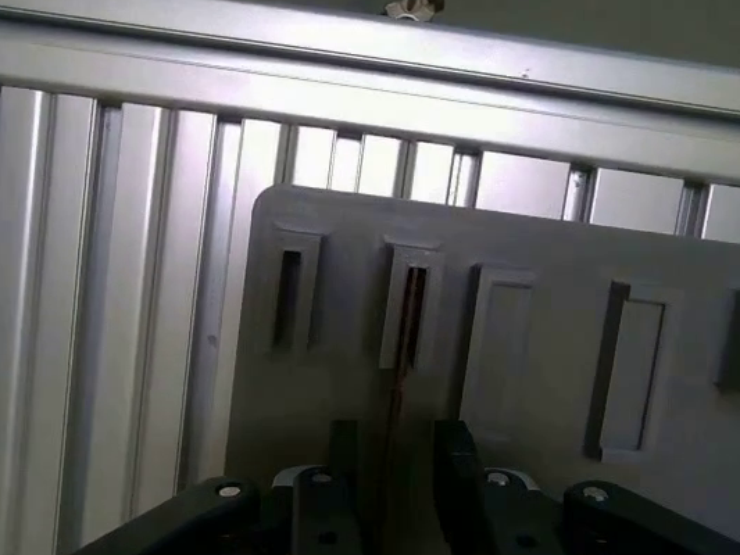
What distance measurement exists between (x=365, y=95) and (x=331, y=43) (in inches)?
0.79

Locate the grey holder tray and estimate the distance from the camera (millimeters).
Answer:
[532, 293], 176 millimeters

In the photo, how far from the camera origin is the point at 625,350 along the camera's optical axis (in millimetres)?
177

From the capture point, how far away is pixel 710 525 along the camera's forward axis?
0.624 feet

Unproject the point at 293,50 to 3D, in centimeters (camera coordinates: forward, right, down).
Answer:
(17.7, -2.5, -7.4)

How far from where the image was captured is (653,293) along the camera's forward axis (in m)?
0.175

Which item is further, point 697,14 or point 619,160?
point 697,14

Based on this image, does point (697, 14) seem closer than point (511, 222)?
No

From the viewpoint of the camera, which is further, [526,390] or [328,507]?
[526,390]

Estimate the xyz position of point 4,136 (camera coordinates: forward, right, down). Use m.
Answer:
(0.175, -0.120, -0.046)

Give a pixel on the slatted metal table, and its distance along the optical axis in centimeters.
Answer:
(74, 279), 18.0 centimeters

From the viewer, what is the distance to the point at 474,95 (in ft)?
0.601

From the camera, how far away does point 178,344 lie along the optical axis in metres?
0.184

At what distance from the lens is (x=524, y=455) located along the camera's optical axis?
0.600ft

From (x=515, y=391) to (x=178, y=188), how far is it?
129mm

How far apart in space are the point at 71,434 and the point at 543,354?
163mm

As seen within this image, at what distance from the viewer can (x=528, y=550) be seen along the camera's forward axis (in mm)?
85

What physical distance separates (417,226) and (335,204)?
1.06 inches

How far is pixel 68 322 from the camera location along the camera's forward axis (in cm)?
18.1
